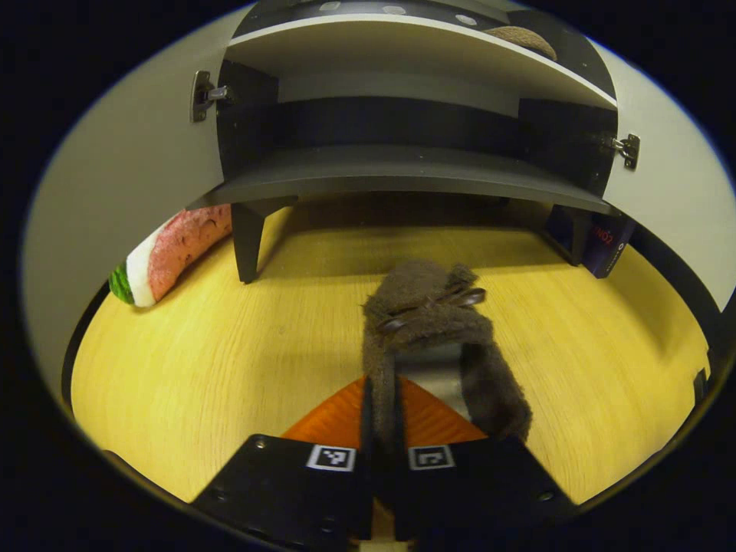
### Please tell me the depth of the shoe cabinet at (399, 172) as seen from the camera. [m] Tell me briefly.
Approximately 0.194 m.

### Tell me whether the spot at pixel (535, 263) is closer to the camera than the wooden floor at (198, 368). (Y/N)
N.

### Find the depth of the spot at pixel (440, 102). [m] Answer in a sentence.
It's about 0.314 m away.

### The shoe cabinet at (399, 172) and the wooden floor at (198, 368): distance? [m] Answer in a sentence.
They're about 0.273 m apart.

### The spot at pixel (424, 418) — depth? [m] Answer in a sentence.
It's 0.092 m away.

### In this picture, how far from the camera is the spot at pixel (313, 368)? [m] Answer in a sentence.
It's 0.182 m away.

